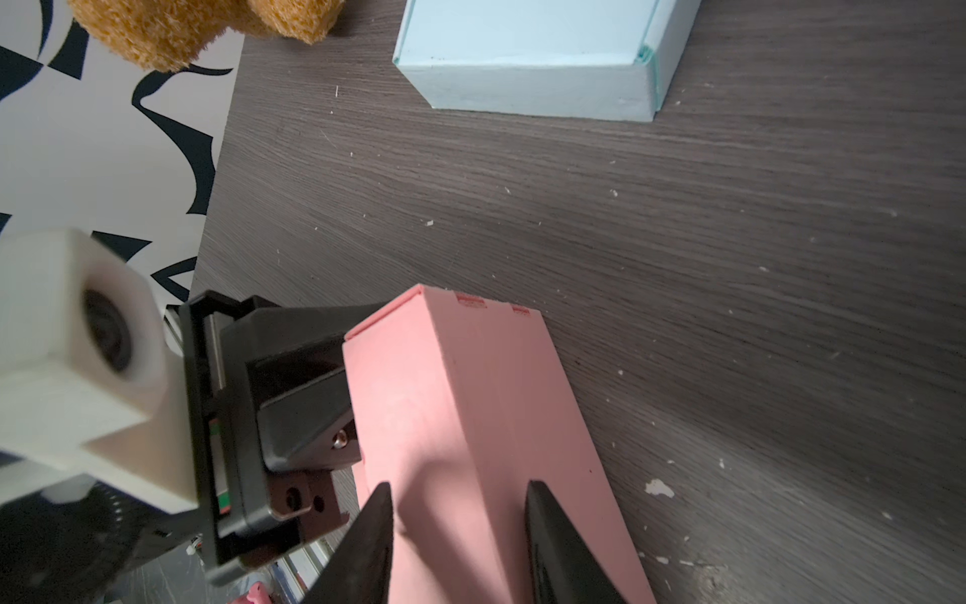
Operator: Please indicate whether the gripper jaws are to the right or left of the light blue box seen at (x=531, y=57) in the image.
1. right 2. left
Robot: 2
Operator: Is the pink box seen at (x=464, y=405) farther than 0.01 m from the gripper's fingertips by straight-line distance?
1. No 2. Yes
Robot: 2
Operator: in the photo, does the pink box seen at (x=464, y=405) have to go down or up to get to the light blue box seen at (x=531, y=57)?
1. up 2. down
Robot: 1
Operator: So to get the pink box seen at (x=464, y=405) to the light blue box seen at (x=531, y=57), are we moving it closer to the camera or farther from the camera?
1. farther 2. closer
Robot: 1
